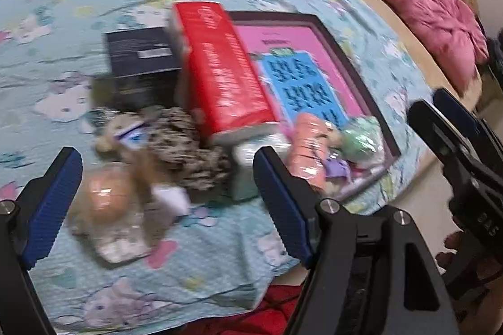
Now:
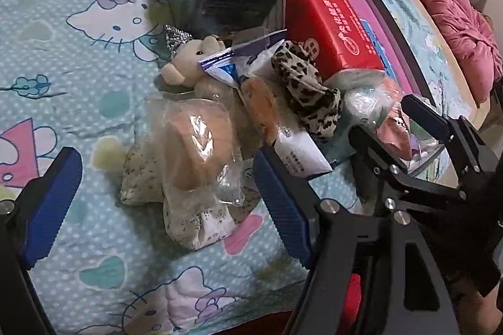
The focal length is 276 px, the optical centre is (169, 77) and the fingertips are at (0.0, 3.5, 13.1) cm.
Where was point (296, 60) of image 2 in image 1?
[163, 137]
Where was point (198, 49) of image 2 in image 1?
[117, 124]
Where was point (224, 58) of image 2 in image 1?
[134, 130]
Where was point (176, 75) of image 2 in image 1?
[103, 145]
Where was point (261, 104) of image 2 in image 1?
[146, 168]
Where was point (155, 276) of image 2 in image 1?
[97, 281]
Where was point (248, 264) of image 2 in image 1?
[171, 277]
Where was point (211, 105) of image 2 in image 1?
[118, 169]
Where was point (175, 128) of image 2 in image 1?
[85, 188]
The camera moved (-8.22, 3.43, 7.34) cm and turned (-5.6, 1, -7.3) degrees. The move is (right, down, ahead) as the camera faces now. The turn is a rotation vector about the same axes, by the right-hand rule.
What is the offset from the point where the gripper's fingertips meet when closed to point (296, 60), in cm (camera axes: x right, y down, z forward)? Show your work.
Same point in image 1: (163, 137)
Lens distortion: large, but it has little effect on this depth
With the camera's turn undone = (163, 137) rotated by (5.6, -1, 7.3) degrees = (153, 108)
Disparity in x = 153 - 296 = -143 px
Pixels from centre = 153 - 169 = -16 px
Depth = (focal length * move right - pixels from centre * move ahead) / disparity = (276 * (-8.22) - (-16) * 7.34) / (-143) = (-2268.72 - (-117.44)) / (-143) = -2151.28 / (-143) = 15.0 cm
Right of the camera ≈ 7.4 cm
Down from the camera ≈ -1.0 cm
From the fingertips = (right, down, depth) - fingertips = (7.4, -1.0, 15.0) - (0.0, 3.5, 13.1) = (7.4, -4.5, 1.9) cm
Would the fingertips close on that exact spot? no
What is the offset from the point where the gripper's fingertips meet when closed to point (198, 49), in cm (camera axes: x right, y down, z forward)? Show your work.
Same point in image 1: (117, 124)
Lens distortion: small
With the camera's turn undone = (117, 124) rotated by (5.6, -1, 7.3) degrees = (109, 90)
Disparity in x = 109 - 198 = -89 px
Pixels from centre = 109 - 169 = -60 px
Depth = (focal length * move right - pixels from centre * move ahead) / disparity = (276 * (-8.22) - (-60) * 7.34) / (-89) = (-2268.72 - (-440.4)) / (-89) = -1828.32 / (-89) = 20.5 cm
Right of the camera = (x - centre x) * depth / focal length = (198 - 169) * 20.5 / 276 = 2.2 cm
Down from the camera = (y - centre y) * depth / focal length = (49 - 77) * 20.5 / 276 = -2.1 cm
From the fingertips = (right, down, depth) - fingertips = (2.2, -2.1, 20.5) - (0.0, 3.5, 13.1) = (2.2, -5.6, 7.4) cm
Would the fingertips close on that exact spot? no
